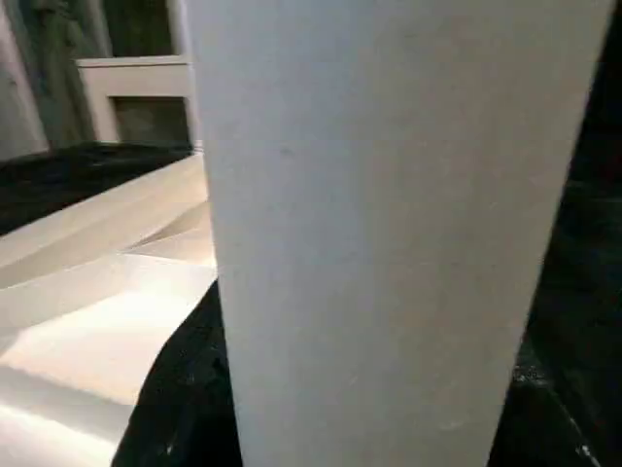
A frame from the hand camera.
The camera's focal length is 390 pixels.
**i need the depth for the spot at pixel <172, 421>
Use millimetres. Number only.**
60

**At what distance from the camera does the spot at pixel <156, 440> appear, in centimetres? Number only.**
5.8

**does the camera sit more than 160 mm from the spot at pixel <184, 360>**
no

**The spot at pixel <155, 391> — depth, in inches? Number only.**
2.5

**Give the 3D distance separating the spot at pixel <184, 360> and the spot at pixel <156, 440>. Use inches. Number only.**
0.5

